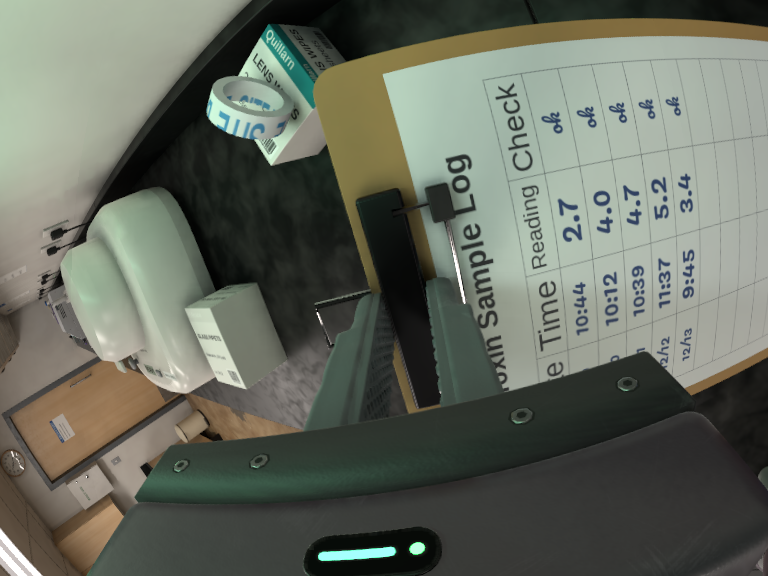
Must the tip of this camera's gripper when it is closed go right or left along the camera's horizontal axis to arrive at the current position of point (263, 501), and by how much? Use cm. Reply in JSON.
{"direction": "left", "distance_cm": 3.3}

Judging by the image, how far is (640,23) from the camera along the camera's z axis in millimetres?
135

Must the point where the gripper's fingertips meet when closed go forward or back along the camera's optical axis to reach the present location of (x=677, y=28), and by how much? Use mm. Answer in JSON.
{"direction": "back", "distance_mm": 52}

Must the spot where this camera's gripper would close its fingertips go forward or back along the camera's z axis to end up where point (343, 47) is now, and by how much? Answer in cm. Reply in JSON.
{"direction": "forward", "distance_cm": 19.2}

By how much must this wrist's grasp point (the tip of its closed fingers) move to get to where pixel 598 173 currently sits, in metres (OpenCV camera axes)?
(0.088, -0.063, -0.024)

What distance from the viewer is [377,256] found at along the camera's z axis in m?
0.171

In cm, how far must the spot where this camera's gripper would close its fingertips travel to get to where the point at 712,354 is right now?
20.2

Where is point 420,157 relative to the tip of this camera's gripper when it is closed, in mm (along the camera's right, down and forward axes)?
(3, -65, -23)

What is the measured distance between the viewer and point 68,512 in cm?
293.1

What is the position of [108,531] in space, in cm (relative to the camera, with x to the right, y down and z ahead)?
(-297.9, 263.3, 300.5)

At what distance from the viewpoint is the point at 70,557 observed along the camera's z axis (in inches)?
101.34

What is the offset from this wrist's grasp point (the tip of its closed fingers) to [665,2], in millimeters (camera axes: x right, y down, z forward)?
(206, -231, 12)

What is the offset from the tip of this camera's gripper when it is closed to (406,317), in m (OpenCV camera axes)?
(-0.002, 0.003, -0.005)

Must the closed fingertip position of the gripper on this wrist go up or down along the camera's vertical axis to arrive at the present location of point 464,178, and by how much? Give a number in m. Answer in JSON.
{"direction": "up", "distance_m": 0.057}

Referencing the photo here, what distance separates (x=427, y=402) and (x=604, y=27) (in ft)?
0.674

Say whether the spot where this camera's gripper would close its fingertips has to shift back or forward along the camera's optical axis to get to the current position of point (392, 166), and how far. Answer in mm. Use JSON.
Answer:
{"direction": "back", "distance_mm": 21}

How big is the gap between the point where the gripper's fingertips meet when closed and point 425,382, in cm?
3.8

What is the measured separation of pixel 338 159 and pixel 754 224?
243mm

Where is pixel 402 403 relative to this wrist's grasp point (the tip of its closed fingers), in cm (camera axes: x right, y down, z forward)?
(1.5, 15.6, 37.2)

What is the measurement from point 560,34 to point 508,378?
17.1cm
